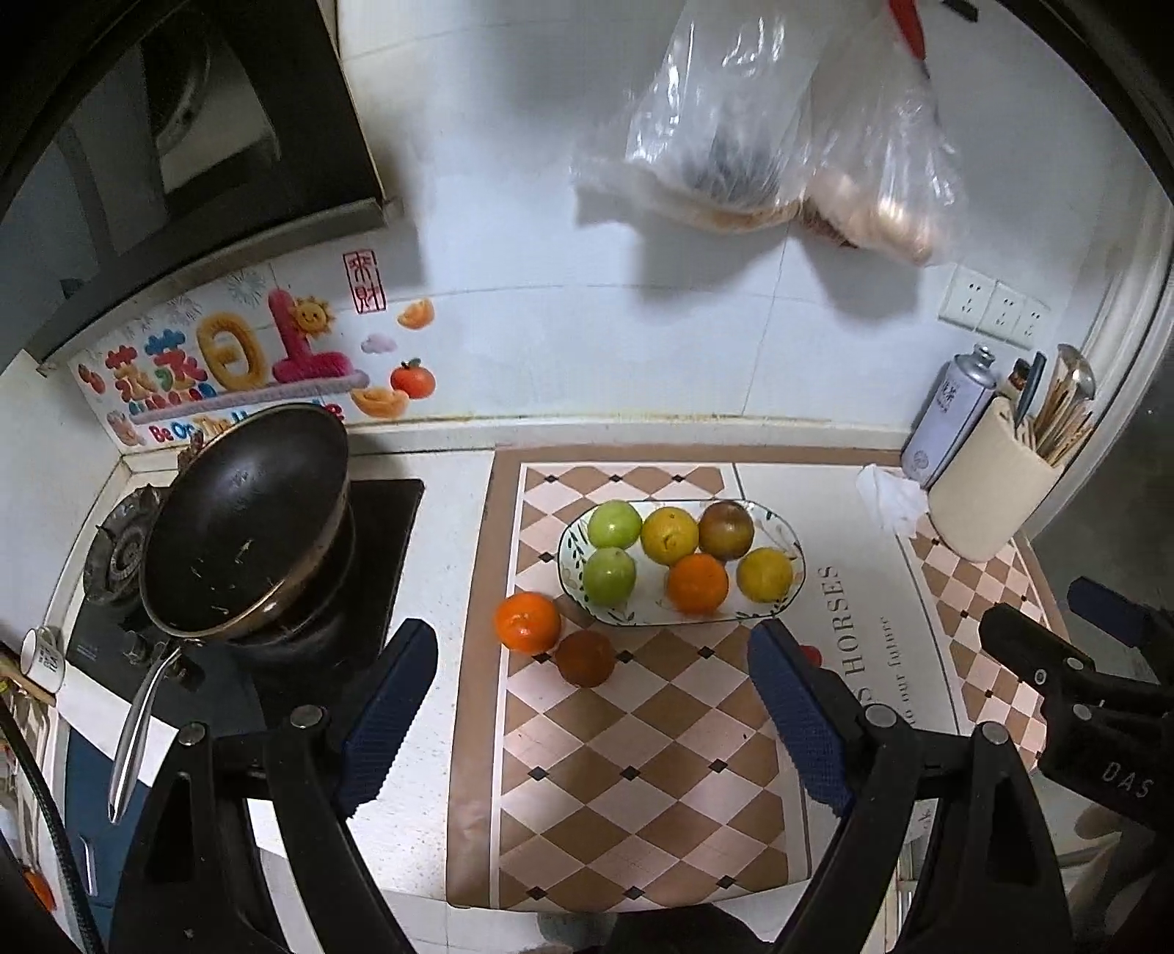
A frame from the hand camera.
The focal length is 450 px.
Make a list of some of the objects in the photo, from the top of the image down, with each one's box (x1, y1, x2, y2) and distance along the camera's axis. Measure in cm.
1. silver spray can: [902, 345, 997, 488]; 43.3 cm
2. black wok: [108, 404, 349, 823]; 43.5 cm
3. white tissue: [856, 465, 928, 538]; 53.8 cm
4. brown round fruit: [699, 500, 755, 561]; 45.3 cm
5. white oval plate: [558, 500, 806, 626]; 45.5 cm
6. green apple: [587, 500, 643, 550]; 46.5 cm
7. yellow fruit: [641, 506, 699, 567]; 44.6 cm
8. yellow fruit: [736, 547, 793, 603]; 42.2 cm
9. green apple: [583, 547, 636, 608]; 41.9 cm
10. orange fruit: [666, 553, 729, 616]; 41.9 cm
11. orange fruit: [494, 591, 562, 655]; 39.9 cm
12. orange fruit: [554, 630, 616, 688]; 37.5 cm

